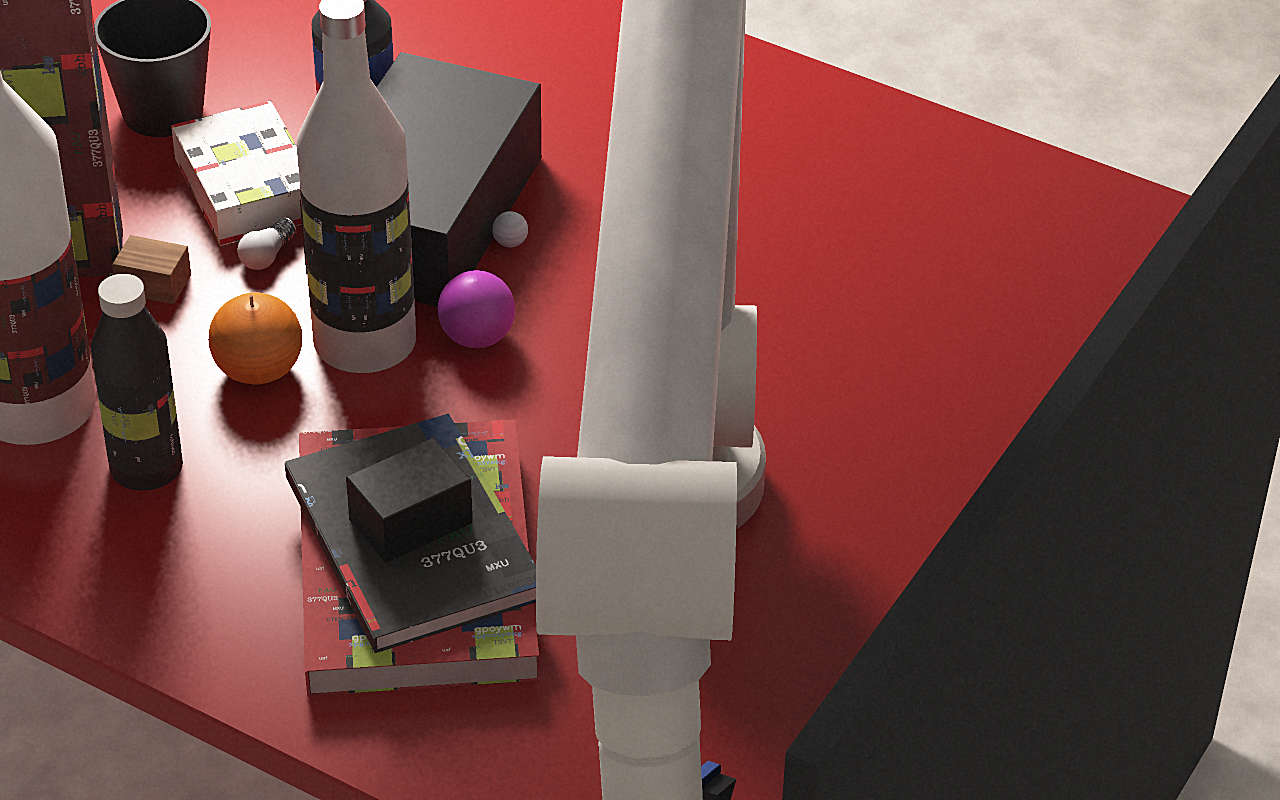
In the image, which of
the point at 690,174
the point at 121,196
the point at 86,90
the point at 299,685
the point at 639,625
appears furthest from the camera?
the point at 121,196

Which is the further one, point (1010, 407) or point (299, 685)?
point (1010, 407)

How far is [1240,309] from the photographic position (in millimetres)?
2137

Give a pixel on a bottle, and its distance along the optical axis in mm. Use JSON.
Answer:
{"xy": [135, 388], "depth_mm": 2026}

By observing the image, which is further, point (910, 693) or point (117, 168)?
point (117, 168)

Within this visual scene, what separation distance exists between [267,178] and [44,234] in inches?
12.01

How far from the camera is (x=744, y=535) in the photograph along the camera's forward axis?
81.43 inches

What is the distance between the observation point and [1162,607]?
229.0 centimetres

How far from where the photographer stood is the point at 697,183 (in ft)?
5.644

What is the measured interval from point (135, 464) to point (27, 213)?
0.198 meters

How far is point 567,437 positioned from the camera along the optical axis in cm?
213.6

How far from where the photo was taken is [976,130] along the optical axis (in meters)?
2.397

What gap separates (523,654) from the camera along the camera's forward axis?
76.86 inches

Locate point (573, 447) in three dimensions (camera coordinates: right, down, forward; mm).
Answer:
(-47, 34, 2129)

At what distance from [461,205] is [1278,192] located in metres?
0.589

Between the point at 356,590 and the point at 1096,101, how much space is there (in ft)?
5.472

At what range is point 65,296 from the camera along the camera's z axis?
2059 mm

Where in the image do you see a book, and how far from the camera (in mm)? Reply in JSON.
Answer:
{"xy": [429, 573], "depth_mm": 1983}

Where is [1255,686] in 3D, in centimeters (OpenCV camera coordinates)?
(57.0, 26.6, 277.3)
